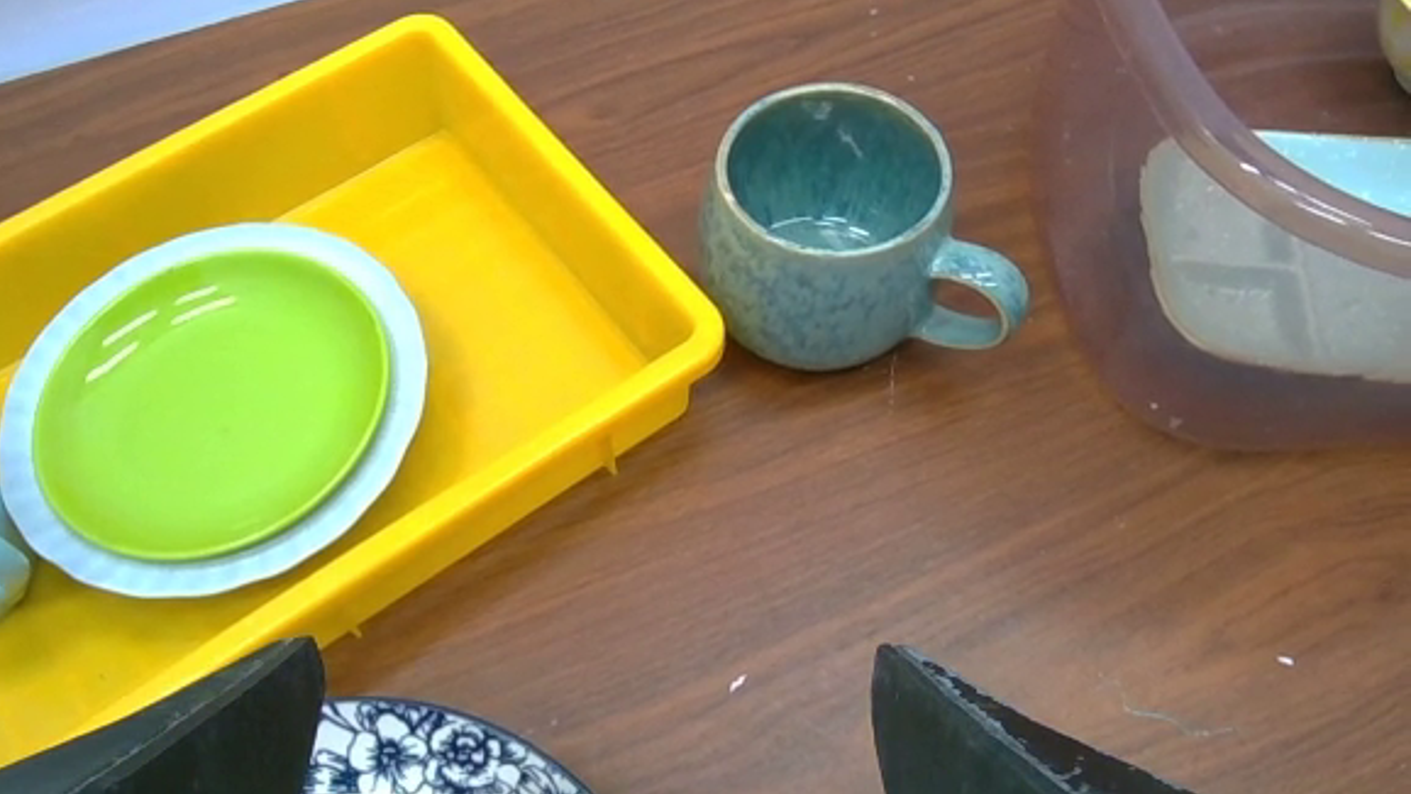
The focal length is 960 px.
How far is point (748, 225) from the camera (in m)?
0.364
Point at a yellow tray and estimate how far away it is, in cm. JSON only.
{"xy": [567, 331], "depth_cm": 44.7}
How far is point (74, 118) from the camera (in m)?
0.527
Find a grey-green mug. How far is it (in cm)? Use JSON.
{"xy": [843, 182], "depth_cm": 43.4}
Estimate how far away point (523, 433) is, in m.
0.425
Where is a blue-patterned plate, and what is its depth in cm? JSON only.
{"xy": [399, 768], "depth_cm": 32.1}
